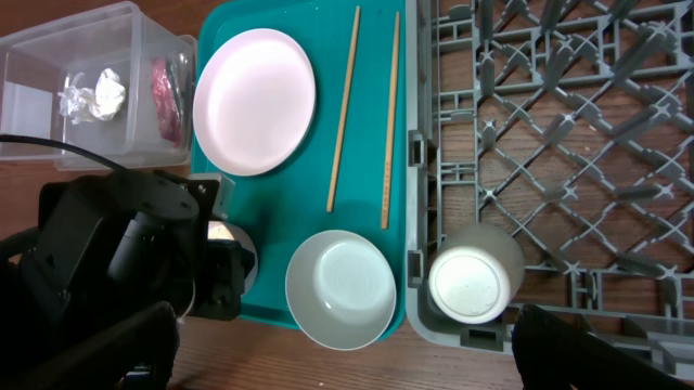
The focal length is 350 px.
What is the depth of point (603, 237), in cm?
29.8
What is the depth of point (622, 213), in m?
0.297
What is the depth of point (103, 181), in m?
0.198
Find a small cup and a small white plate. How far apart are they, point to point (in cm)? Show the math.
Small cup: at (478, 269), depth: about 23.9 cm
Small white plate: at (254, 103), depth: about 45.5 cm
Offset in the image plane: about 26.7 cm
Depth offset = 45.5 - 23.9 = 21.6 cm
Straight-line distance = sqrt(offset in the image plane^2 + depth offset^2) = sqrt(26.7^2 + 21.6^2) = 34.3 cm
